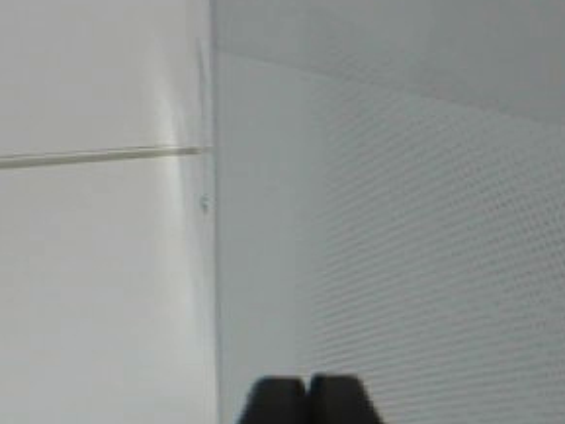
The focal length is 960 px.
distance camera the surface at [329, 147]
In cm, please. 22.2 cm or so.
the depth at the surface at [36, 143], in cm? Maybe 55.8 cm.
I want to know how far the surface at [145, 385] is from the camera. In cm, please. About 40.4 cm from the camera.
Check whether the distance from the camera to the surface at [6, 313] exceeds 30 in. No
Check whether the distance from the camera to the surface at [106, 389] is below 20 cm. No
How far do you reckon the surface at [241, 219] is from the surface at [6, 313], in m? My estimate is 0.214 m.
